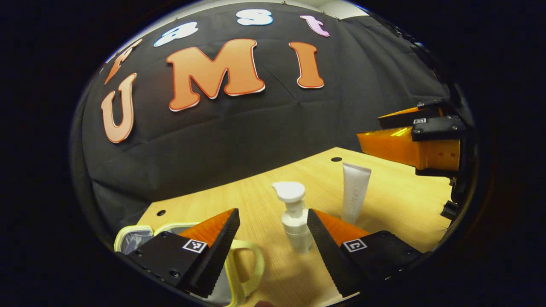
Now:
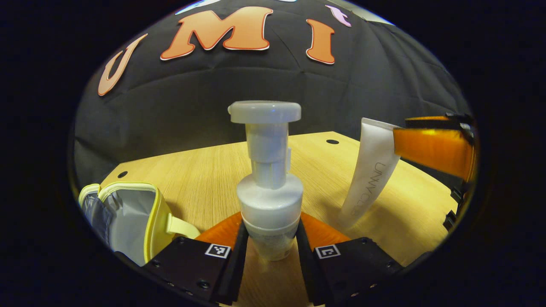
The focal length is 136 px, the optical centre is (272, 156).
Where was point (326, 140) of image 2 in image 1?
[331, 159]
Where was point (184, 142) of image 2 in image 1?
[211, 180]
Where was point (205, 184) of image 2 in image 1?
[243, 214]
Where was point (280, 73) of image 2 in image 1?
[279, 110]
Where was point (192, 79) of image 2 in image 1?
[207, 127]
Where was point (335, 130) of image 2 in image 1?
[337, 145]
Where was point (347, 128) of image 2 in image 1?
[347, 141]
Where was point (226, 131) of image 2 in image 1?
[244, 167]
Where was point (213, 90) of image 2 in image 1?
[228, 135]
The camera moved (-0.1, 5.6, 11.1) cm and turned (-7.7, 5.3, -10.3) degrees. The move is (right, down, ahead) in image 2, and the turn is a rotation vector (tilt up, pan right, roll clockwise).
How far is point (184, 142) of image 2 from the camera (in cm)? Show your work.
Same point in image 1: (211, 180)
Lens distortion: too large to triangulate
Depth by eye: about 46.8 cm
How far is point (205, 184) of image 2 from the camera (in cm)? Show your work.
Same point in image 1: (243, 214)
Lens distortion: too large to triangulate
Depth by eye: about 28.7 cm
